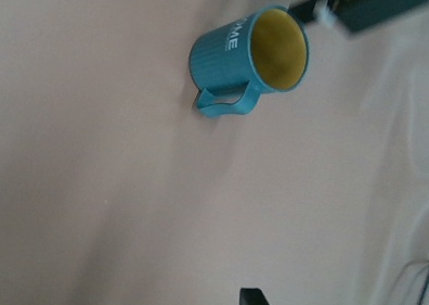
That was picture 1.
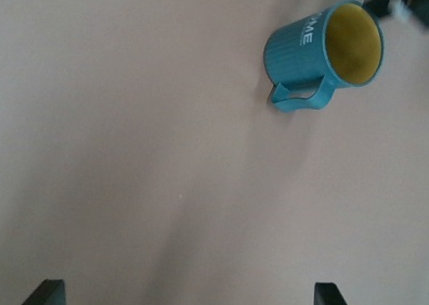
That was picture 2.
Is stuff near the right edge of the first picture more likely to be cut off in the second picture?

Yes.

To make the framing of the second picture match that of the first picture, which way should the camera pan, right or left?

Right.

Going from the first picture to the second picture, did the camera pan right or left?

Left.

